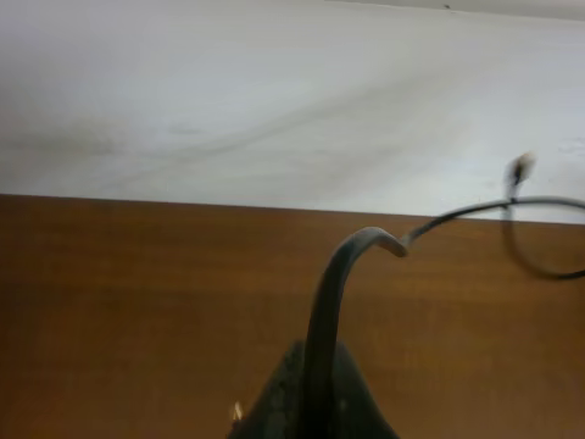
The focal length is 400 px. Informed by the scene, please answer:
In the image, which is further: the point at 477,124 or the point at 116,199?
the point at 116,199

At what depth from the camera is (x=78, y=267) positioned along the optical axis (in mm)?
621

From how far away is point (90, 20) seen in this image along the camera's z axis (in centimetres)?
41.3

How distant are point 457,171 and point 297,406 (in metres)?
0.569

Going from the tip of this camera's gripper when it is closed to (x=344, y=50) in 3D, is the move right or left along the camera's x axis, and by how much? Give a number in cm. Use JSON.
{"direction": "right", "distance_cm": 4.8}

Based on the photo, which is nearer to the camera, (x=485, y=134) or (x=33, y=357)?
(x=485, y=134)

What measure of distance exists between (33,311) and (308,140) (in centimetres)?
45.6

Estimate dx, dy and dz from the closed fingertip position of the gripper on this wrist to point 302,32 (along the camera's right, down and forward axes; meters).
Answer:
(0.004, -0.224, 0.307)

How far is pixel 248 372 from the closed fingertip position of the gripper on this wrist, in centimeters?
48.0

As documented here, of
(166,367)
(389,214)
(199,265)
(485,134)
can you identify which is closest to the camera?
(485,134)

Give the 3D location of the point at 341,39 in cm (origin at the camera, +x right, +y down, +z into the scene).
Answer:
(5.2, -18.6, 40.6)

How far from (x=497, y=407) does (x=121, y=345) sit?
52.0cm

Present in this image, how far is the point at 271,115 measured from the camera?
19.81 inches

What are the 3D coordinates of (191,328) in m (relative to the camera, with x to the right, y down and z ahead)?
(-0.140, 0.154, 0.571)

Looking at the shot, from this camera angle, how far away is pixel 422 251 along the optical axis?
2.090ft

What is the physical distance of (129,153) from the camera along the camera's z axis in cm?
58.3

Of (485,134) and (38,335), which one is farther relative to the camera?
(38,335)

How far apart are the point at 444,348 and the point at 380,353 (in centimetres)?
9.4

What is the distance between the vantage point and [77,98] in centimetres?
50.3

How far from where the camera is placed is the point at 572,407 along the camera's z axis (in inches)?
19.99

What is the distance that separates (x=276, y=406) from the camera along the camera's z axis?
64 millimetres

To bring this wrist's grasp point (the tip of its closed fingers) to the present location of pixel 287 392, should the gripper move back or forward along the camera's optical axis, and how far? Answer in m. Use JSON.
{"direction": "back", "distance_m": 0.027}

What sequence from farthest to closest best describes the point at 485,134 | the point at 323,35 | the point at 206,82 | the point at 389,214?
the point at 389,214, the point at 485,134, the point at 206,82, the point at 323,35

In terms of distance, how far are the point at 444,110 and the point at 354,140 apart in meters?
0.122

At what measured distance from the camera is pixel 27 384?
0.533 meters

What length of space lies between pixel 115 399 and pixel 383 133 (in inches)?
19.21

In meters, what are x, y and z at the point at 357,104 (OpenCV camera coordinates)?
(0.080, -0.140, 0.476)
